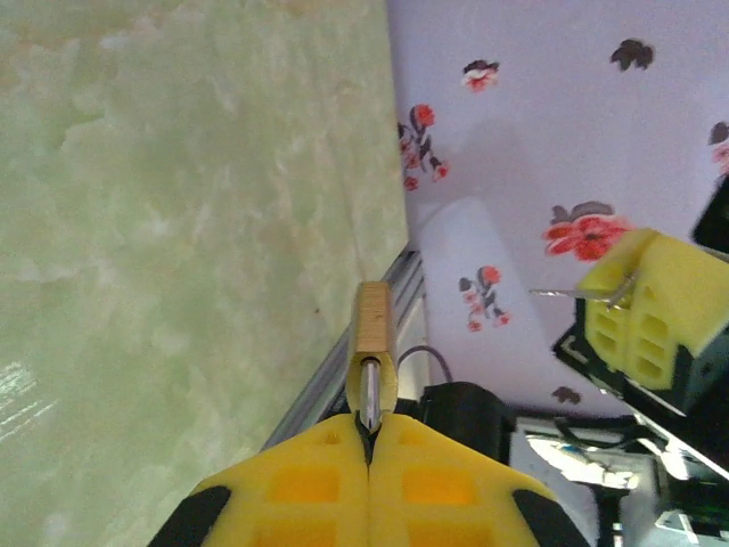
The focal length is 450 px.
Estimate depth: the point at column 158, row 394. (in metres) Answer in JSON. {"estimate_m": 0.217}
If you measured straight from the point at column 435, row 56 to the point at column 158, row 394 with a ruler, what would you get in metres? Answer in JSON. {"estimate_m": 0.510}
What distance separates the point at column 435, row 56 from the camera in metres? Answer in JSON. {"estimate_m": 0.557}
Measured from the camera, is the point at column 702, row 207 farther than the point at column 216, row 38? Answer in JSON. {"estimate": true}
